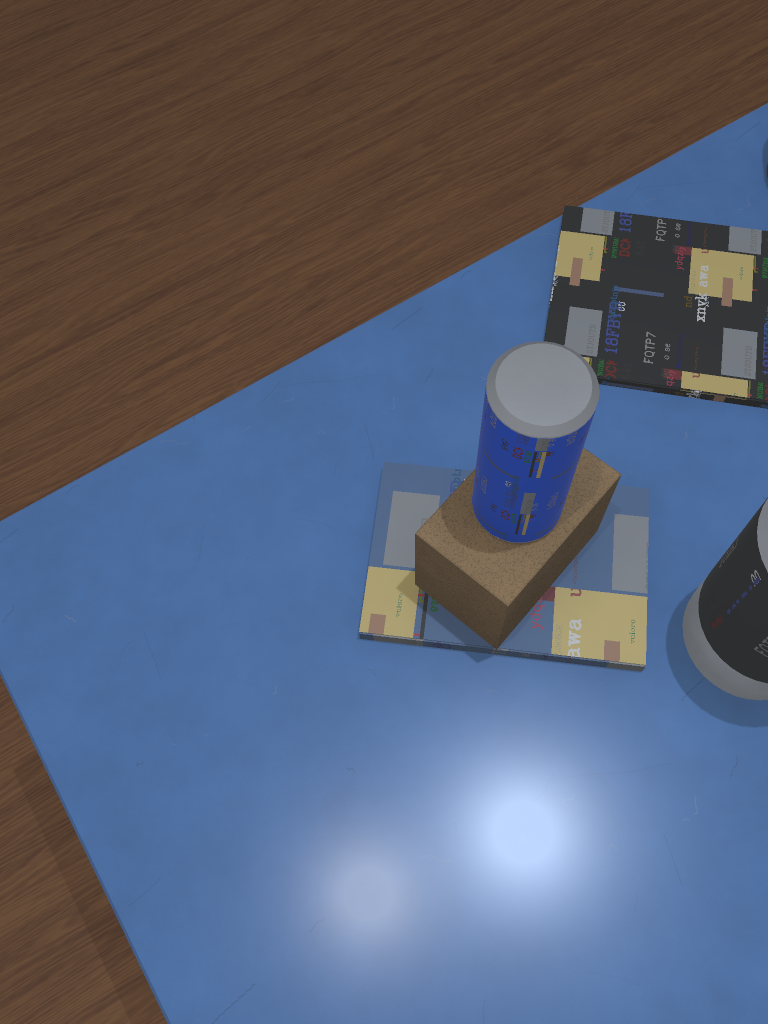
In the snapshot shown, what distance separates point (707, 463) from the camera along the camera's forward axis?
0.695 m

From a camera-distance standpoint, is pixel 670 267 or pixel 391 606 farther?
pixel 670 267

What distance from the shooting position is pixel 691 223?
2.535ft

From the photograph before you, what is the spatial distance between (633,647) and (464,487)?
159 millimetres

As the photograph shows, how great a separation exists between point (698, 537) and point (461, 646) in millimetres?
185

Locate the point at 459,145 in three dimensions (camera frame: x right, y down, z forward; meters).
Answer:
(0.152, -0.736, 1.953)

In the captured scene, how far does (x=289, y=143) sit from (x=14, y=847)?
1.396 metres

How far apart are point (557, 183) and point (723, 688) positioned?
1492 millimetres

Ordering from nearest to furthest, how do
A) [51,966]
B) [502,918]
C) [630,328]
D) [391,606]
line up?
[502,918], [391,606], [630,328], [51,966]

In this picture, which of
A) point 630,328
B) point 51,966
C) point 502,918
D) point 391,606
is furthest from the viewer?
point 51,966

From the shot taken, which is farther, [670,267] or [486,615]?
[670,267]

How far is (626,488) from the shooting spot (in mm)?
675

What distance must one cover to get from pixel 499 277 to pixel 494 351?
7.0 centimetres

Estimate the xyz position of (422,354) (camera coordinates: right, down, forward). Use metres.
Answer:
(0.029, -0.120, 0.740)

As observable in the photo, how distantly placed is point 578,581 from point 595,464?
9.8 centimetres

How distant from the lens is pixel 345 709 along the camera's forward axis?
2.066 ft

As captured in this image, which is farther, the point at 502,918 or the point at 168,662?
the point at 168,662

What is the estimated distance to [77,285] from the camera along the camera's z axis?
6.026 ft

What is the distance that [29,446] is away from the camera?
169.6 centimetres

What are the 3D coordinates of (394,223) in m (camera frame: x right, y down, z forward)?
(0.020, -0.557, 1.875)

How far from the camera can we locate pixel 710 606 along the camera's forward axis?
0.584 meters

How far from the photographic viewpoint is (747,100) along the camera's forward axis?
6.495 feet

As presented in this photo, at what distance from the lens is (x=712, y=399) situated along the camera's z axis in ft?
2.344
